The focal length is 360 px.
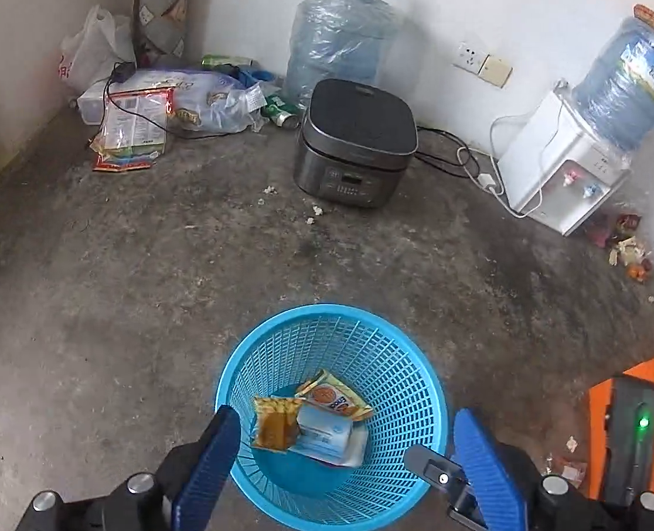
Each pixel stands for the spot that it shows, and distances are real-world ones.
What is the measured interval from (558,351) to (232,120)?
0.997m

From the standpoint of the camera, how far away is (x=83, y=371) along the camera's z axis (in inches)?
18.71

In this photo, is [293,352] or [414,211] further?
[414,211]

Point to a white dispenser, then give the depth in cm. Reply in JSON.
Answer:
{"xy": [557, 175], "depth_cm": 86.2}

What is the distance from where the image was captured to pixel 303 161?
2.385 ft

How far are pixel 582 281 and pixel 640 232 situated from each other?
56.4 centimetres

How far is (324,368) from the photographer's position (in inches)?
19.74

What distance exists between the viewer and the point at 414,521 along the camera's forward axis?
0.461m

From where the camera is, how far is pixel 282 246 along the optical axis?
70.3 cm

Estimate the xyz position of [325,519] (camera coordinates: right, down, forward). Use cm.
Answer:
(-0.4, 27.1, 31.6)

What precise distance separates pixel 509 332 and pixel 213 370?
0.625 meters

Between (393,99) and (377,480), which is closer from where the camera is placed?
(377,480)

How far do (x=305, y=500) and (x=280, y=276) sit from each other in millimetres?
393

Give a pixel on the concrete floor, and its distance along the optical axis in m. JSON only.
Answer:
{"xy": [109, 310], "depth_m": 0.545}

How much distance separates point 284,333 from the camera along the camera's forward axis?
40.7 centimetres

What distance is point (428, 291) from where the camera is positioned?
2.388ft

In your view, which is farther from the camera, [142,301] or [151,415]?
[142,301]

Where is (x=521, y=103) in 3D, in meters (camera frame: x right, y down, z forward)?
(0.607, -0.550, 0.954)

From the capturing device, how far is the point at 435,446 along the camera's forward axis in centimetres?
35.5
